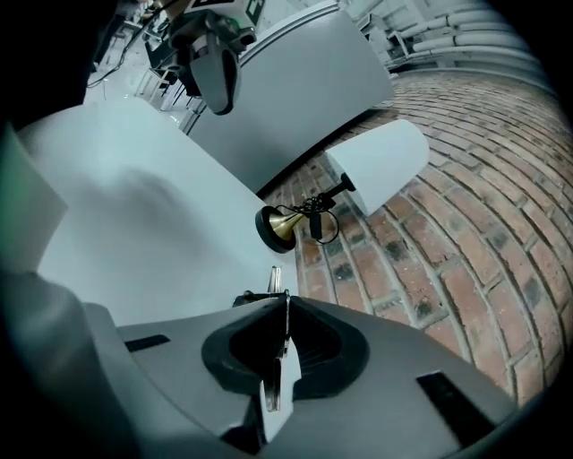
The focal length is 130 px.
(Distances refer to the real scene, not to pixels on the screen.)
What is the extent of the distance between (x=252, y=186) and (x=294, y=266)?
1.923 ft

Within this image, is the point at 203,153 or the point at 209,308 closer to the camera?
the point at 209,308

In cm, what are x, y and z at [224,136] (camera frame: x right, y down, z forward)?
(-30.9, -44.7, 53.9)

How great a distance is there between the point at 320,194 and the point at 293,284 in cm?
21.4

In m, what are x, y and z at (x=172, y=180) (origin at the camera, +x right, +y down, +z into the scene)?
(-0.195, -0.082, 0.178)

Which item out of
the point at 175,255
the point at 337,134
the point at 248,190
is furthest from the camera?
the point at 337,134

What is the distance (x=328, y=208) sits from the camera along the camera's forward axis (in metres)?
0.29

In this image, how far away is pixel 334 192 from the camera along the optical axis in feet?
0.91

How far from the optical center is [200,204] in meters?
0.21

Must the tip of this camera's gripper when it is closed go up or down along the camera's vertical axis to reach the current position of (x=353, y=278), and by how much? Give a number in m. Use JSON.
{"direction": "down", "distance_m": 0.042}

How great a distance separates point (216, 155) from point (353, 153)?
0.68 metres

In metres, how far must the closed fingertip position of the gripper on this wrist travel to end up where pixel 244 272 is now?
0.13

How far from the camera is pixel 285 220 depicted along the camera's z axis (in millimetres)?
322

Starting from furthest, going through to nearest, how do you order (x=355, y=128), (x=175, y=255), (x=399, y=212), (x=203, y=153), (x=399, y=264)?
(x=355, y=128), (x=203, y=153), (x=399, y=212), (x=399, y=264), (x=175, y=255)

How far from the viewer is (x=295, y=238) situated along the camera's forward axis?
36.6cm

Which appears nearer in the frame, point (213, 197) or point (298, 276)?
point (213, 197)

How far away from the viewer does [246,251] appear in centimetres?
24.3

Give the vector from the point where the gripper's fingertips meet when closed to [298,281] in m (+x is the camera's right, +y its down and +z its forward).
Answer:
(0.032, 0.076, 0.213)

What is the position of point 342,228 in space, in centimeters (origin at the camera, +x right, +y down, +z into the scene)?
(13.5, -0.3, 32.5)

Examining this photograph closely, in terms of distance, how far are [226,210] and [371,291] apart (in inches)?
12.21

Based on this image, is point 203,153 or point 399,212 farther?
point 203,153

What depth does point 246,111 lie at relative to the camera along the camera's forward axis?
468mm

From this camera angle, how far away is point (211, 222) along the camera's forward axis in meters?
0.21

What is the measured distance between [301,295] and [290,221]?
174mm

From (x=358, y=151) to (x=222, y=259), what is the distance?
0.29 m

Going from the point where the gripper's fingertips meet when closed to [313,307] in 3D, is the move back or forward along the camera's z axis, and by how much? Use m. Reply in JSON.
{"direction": "back", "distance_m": 0.023}

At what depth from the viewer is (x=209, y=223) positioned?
207 mm
